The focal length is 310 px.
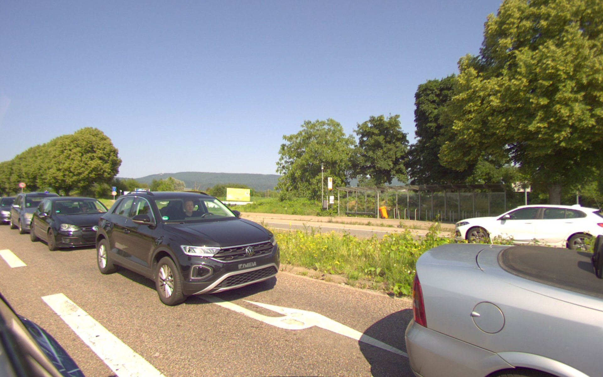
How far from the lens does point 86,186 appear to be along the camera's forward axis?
66.3m

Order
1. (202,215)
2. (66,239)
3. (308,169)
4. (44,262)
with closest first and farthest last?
1. (202,215)
2. (44,262)
3. (66,239)
4. (308,169)

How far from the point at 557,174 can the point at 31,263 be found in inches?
938

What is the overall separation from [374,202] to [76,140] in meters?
67.4

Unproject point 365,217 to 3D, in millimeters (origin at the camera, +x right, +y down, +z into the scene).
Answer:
(5932, 2538, 27245)

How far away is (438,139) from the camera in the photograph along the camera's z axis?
92.3 ft

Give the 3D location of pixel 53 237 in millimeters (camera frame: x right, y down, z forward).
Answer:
(-6549, 1326, 8444)

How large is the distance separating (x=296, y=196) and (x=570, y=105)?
24148 mm

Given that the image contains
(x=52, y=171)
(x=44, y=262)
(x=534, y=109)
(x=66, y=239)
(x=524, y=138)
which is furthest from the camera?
(x=52, y=171)

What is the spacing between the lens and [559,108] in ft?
46.7

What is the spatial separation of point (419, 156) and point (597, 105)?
780 inches

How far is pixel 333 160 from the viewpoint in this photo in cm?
3319

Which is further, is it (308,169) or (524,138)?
(308,169)

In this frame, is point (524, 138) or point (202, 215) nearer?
point (202, 215)

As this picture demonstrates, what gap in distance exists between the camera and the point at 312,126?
114 feet

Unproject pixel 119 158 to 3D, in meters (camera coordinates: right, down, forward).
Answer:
(-42.39, -6.68, 74.72)

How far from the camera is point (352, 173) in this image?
111 ft

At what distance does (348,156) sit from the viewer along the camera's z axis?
33.4 m

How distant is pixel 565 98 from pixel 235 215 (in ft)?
53.7

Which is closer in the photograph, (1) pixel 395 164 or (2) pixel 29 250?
(2) pixel 29 250

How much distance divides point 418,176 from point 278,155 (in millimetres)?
16567

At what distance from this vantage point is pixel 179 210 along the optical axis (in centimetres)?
702

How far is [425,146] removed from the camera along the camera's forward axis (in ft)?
97.6
